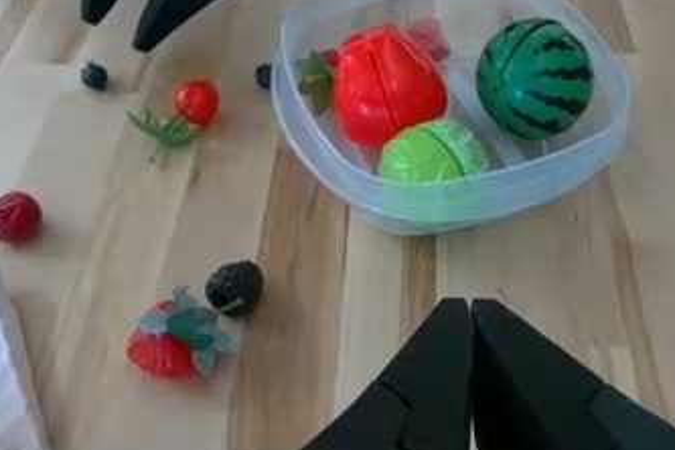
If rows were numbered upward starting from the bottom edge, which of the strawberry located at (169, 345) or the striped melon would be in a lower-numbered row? The strawberry
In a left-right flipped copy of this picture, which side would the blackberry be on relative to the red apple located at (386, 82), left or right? Right
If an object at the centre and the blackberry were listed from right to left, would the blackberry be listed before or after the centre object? After
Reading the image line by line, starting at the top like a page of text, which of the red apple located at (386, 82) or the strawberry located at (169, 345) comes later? The strawberry
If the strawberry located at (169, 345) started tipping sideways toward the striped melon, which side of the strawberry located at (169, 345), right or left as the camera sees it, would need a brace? Right
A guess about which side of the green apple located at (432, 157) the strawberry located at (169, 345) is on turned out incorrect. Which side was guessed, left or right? Right
